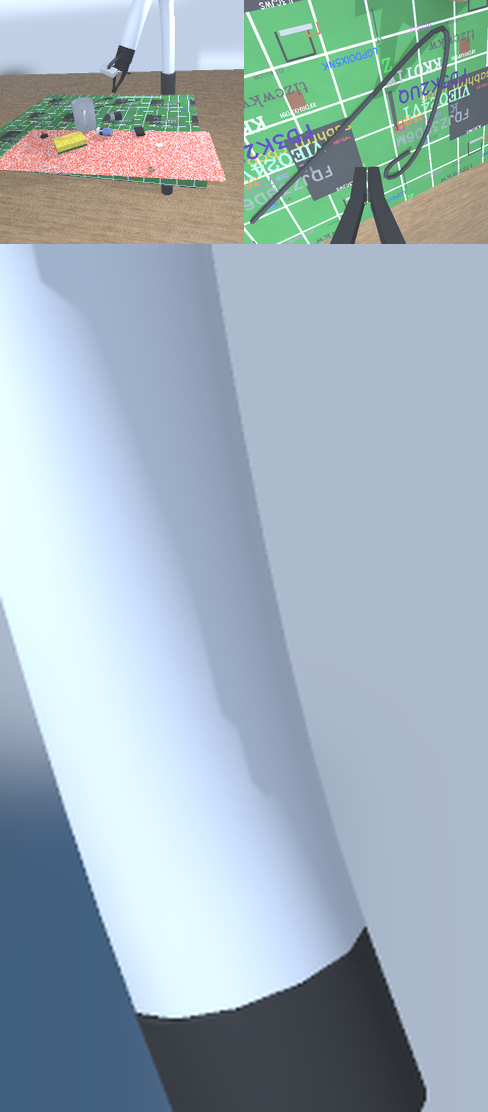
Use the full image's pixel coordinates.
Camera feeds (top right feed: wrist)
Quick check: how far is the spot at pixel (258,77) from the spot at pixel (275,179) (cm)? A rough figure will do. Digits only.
9

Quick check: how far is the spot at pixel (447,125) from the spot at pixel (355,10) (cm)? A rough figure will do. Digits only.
15

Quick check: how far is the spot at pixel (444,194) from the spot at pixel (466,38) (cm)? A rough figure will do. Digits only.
187

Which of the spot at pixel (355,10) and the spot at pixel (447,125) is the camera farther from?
spot at pixel (447,125)

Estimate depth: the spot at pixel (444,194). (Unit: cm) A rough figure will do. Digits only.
177

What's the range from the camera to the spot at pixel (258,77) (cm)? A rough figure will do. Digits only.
14

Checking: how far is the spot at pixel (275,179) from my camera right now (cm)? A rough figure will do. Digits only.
17

